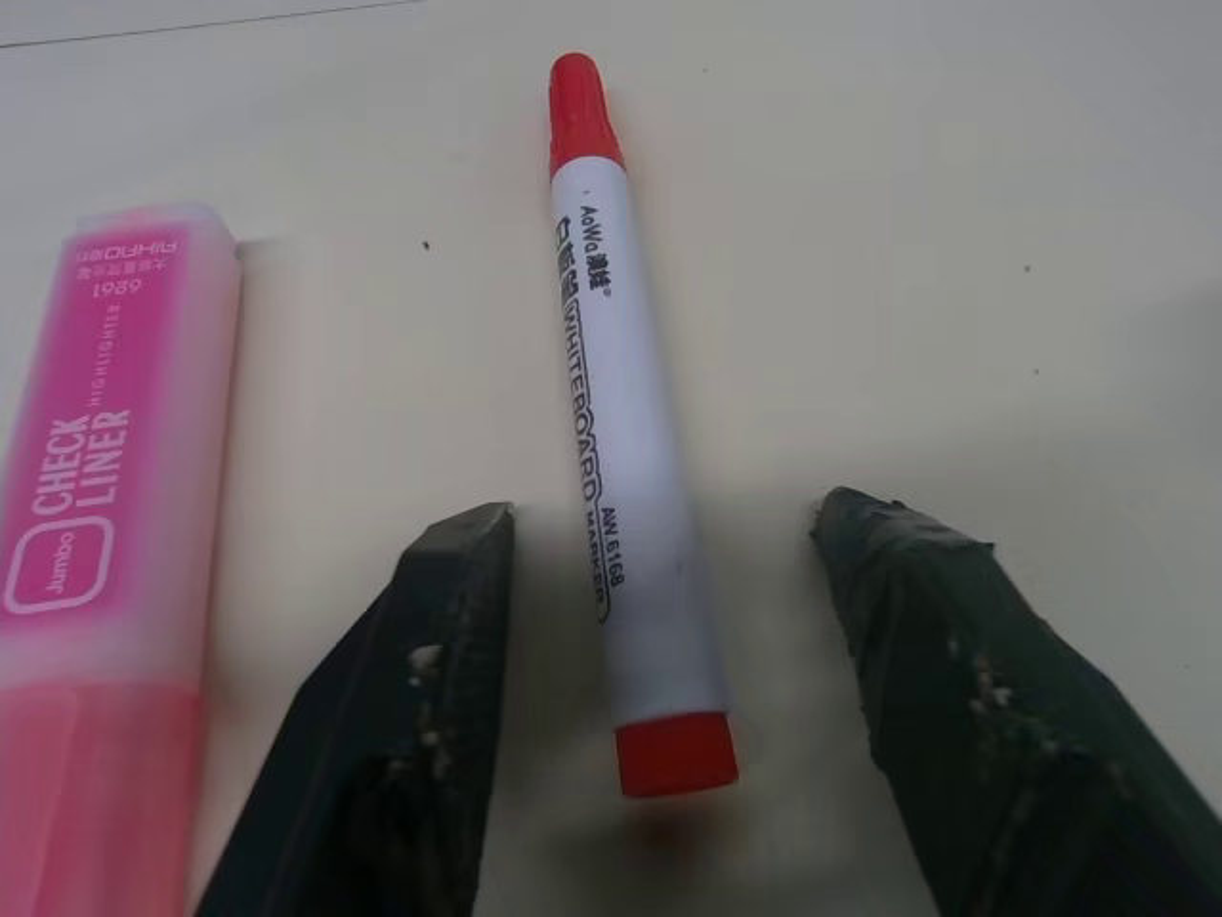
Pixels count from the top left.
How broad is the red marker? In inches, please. 0.6
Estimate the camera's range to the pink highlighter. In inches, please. 3.7
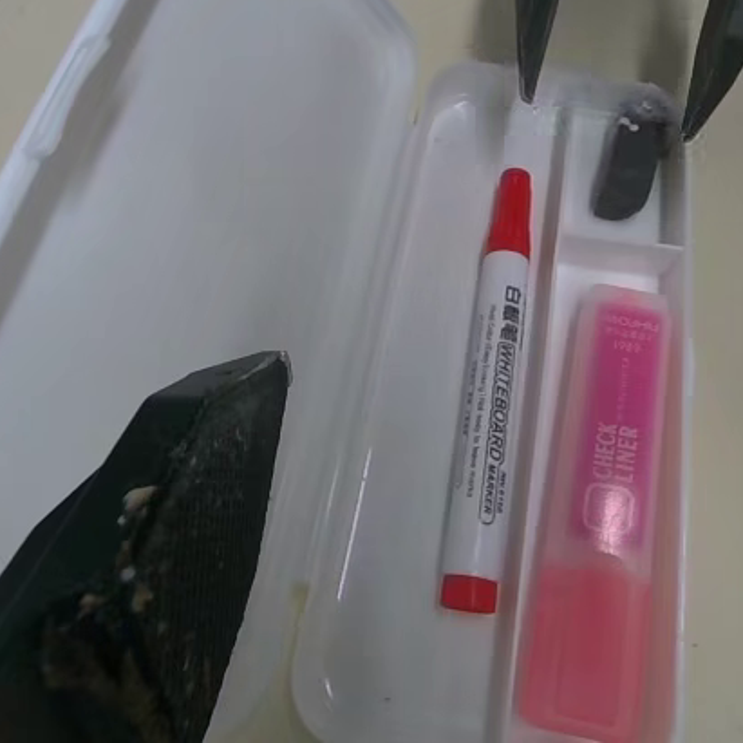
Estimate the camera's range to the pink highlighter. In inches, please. 6.6
